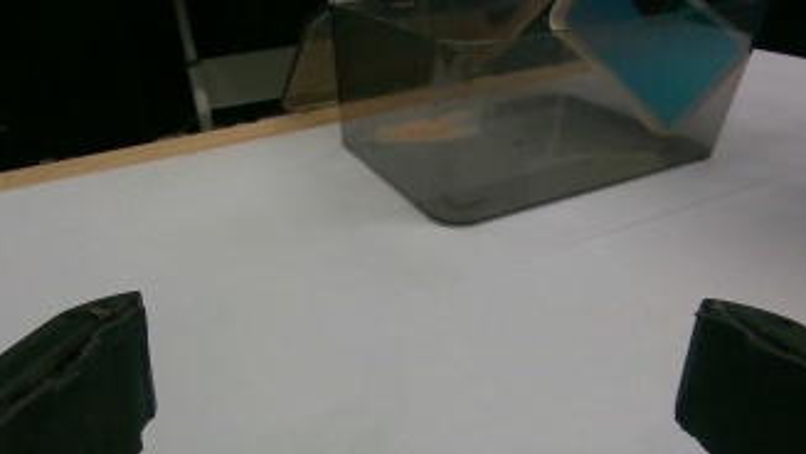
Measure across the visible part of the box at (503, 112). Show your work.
Real size ≈ 25.1 cm
Endpoints: (341, 112), (725, 112)
Size in the image = 725 - 341 = 384 px
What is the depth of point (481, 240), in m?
0.29
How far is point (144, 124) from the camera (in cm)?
152.5
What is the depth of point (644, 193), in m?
0.33
